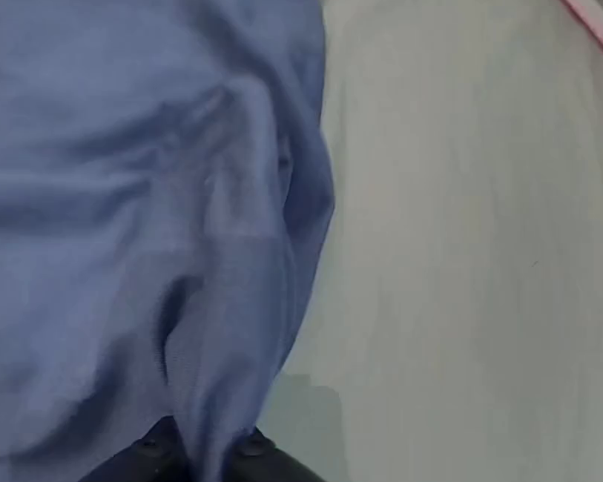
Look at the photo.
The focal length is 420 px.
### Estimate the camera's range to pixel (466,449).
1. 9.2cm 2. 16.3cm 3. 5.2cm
2.

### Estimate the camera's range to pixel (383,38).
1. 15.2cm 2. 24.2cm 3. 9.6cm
2.

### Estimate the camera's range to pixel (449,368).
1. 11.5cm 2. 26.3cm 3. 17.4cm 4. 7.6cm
3.

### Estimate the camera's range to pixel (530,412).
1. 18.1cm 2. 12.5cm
1.

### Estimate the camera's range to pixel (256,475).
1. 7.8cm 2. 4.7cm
1.

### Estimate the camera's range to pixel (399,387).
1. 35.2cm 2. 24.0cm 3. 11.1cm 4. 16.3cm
4.

